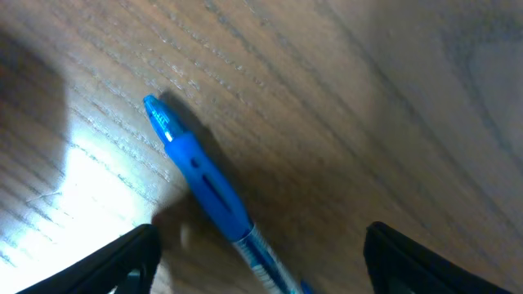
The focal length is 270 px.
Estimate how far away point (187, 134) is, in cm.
8.9
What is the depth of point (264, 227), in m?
0.103
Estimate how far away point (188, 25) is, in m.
0.092
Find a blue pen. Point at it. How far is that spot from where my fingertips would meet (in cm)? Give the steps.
Where the fingertips would meet: at (258, 243), depth ≈ 9.5 cm
Blue pen: at (213, 191), depth ≈ 9.0 cm
Forward = object depth - fingertip depth = 9.0 - 9.5 = -0.5 cm
Right of the fingertips ≈ -1.5 cm
Down from the fingertips ≈ -1.9 cm
Total distance = √(forward² + right² + down²) = √((-0.5)² + (-1.5)² + (-1.9)²) = 2.5 cm
